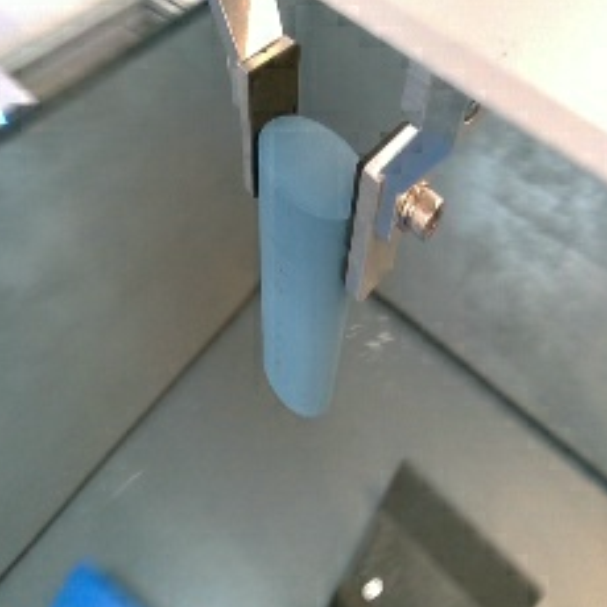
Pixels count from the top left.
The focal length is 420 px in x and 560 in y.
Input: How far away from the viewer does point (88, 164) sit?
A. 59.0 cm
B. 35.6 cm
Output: B
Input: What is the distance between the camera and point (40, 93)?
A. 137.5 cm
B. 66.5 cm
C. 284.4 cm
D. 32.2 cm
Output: B
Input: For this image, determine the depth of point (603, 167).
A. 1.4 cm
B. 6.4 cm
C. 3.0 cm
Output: B
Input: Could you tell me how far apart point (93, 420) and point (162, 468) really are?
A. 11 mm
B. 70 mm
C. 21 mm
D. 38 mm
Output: B
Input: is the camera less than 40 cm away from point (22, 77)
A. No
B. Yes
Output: A
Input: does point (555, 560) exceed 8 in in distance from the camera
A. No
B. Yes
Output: B
